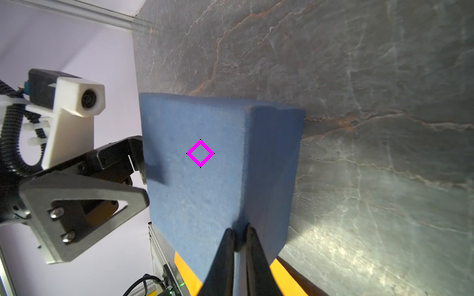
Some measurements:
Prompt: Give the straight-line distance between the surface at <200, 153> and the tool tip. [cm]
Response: 5.1

